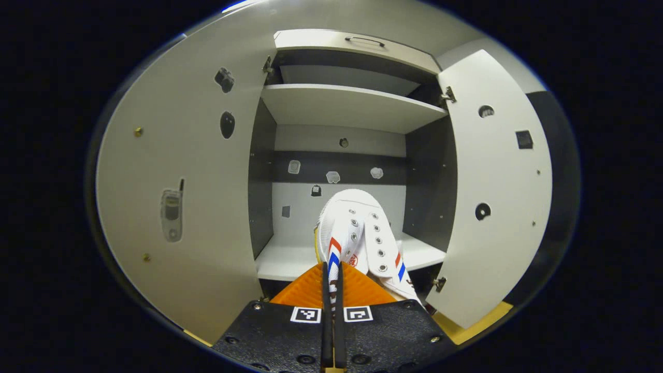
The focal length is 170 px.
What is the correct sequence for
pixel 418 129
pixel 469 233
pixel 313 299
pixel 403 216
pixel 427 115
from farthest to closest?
1. pixel 403 216
2. pixel 418 129
3. pixel 427 115
4. pixel 469 233
5. pixel 313 299

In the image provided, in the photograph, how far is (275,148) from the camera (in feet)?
2.108

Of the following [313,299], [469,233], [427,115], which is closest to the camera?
[313,299]

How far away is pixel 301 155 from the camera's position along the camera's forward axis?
2.178 ft

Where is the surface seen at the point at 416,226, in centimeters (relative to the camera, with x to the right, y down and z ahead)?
(35.5, 18.1, 61.0)

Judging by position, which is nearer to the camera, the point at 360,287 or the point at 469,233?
the point at 360,287

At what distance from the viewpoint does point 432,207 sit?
521 mm

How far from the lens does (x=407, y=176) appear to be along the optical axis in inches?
27.93

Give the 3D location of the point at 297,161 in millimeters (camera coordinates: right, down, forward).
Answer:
(-140, -124, 663)

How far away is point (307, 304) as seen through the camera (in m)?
0.070

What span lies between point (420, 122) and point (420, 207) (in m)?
0.385

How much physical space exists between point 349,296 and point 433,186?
0.577m

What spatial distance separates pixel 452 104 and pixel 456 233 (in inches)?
18.42

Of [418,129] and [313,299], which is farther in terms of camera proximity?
[418,129]

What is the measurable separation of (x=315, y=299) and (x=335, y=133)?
70.1cm

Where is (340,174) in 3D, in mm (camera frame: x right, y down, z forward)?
(38, -66, 700)

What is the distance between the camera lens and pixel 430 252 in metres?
0.453

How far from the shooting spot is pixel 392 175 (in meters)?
0.745

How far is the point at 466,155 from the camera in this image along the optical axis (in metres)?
0.350

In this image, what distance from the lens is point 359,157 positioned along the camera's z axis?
711 millimetres

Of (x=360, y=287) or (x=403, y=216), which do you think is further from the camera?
(x=403, y=216)

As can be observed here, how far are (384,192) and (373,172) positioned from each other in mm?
118

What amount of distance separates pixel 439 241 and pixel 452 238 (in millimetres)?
71
